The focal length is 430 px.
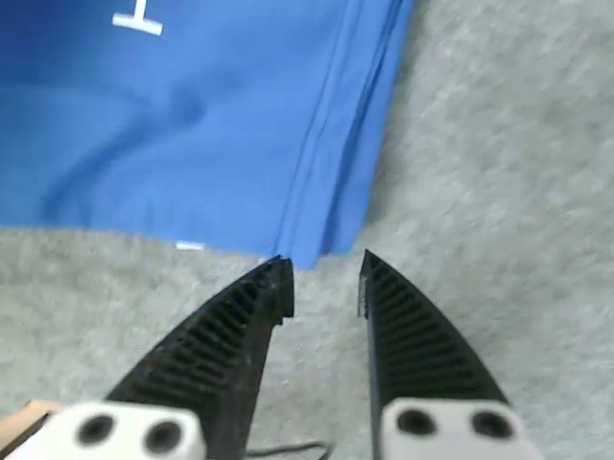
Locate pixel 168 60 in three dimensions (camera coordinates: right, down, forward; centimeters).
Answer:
(-5.7, -7.0, 18.7)

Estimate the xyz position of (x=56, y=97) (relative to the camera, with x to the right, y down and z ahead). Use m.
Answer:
(-0.109, -0.057, 0.194)

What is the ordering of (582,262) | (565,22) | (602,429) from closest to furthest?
1. (565,22)
2. (582,262)
3. (602,429)

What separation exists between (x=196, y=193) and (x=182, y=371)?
5.13 inches

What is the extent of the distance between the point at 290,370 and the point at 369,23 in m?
0.186

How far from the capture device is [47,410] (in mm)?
269

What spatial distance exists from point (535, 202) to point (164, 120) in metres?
0.177

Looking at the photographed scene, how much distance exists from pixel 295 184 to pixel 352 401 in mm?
141

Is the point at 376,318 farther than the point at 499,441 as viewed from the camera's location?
Yes

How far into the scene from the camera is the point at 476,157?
20.0 centimetres

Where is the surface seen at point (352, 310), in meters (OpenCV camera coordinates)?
(0.027, 0.047, 0.236)

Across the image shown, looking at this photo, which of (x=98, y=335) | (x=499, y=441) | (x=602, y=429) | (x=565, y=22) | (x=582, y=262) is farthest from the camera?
(x=602, y=429)

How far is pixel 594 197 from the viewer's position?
207 mm

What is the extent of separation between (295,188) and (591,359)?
0.645 ft

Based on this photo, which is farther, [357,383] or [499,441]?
[357,383]

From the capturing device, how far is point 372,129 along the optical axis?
19.6 centimetres

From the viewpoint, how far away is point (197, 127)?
0.197 m

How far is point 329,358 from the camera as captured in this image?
0.249 m

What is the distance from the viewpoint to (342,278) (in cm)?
22.8

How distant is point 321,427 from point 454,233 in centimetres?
14.8

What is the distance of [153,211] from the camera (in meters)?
0.214

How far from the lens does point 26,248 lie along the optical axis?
0.735 ft
